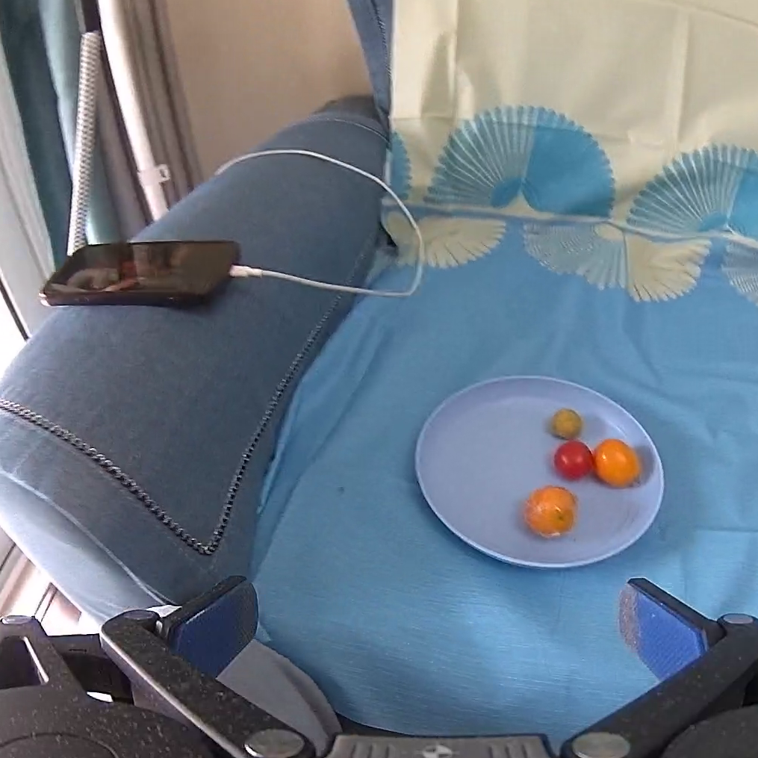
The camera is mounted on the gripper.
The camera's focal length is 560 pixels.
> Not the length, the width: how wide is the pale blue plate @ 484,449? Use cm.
19.9 centimetres
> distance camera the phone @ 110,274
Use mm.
365 millimetres
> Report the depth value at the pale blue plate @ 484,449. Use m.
0.463 metres
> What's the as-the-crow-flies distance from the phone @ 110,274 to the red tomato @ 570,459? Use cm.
39.7 centimetres
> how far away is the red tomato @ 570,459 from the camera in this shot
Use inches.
17.2 inches
